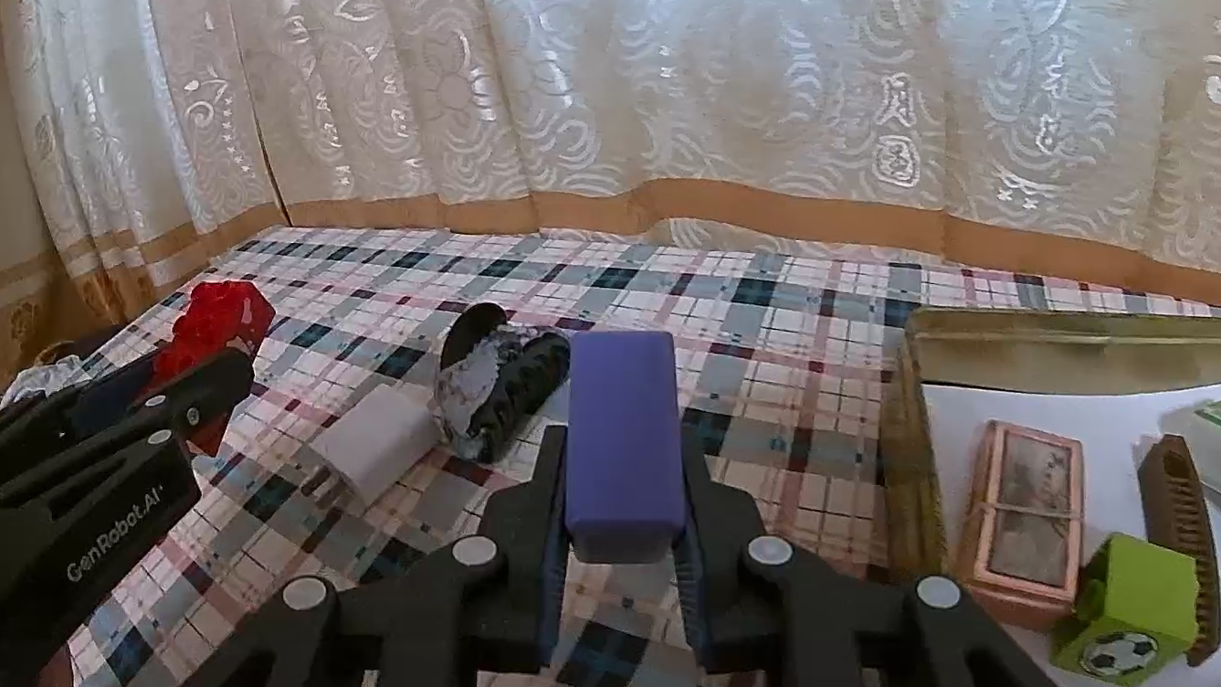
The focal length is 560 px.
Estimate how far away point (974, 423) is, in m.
0.187
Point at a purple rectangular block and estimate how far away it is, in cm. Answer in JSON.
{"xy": [626, 470], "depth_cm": 9.1}
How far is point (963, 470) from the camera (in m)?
0.172
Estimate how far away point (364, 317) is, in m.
0.340
